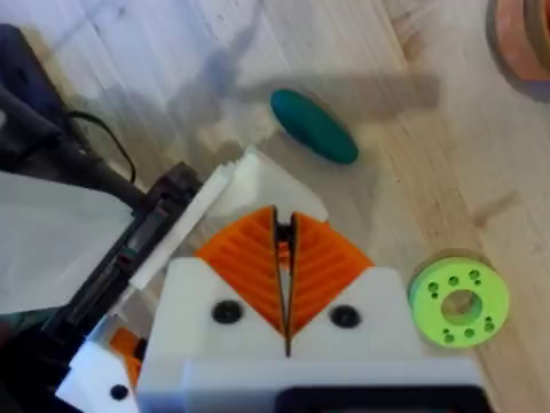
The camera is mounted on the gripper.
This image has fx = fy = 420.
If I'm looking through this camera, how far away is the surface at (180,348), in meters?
0.118
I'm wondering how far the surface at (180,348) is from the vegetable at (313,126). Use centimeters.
25.7
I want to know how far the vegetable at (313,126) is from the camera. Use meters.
0.345
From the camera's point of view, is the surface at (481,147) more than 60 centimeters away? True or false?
False.
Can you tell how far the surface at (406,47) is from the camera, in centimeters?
35.3
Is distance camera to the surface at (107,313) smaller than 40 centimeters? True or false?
True.
